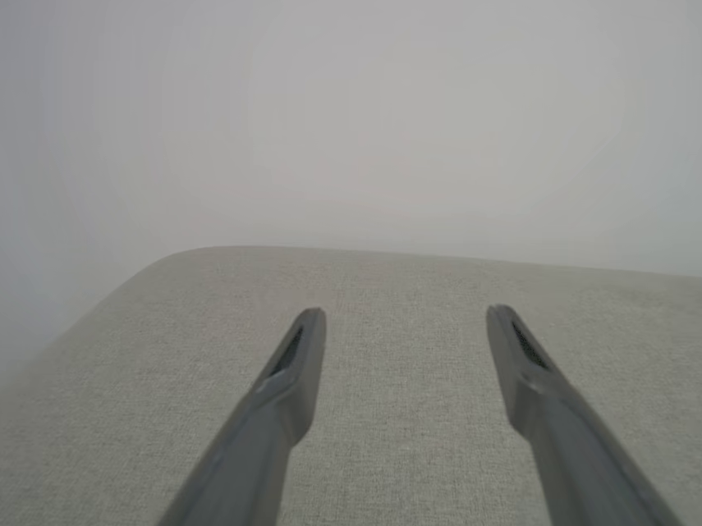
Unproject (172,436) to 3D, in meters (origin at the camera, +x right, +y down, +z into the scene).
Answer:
(-0.112, 0.110, 0.275)

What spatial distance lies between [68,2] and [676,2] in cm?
83.0

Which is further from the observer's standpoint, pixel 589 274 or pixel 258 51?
pixel 258 51

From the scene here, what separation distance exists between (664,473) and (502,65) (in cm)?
52.6

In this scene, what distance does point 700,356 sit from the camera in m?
0.309

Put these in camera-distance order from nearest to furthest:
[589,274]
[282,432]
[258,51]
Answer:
1. [282,432]
2. [589,274]
3. [258,51]

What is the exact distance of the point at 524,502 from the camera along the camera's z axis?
218mm

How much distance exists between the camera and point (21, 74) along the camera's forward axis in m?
0.633

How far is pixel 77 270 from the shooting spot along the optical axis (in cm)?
79.6

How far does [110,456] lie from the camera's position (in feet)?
0.872

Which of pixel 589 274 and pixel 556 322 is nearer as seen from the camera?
pixel 556 322

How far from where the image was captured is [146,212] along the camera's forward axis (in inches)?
28.45

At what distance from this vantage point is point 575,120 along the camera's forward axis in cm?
56.9

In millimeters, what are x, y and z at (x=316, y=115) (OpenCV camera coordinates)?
(-50, -222, 614)

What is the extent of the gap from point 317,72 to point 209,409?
1.557ft

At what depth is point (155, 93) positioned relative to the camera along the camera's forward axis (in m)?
0.627

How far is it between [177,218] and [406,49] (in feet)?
1.501

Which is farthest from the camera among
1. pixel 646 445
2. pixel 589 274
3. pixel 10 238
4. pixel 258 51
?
pixel 10 238

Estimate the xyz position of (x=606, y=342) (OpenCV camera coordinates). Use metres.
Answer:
(0.224, 0.071, 0.329)

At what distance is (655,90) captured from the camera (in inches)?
21.05

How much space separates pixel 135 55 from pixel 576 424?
0.712 meters

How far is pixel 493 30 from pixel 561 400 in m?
0.591
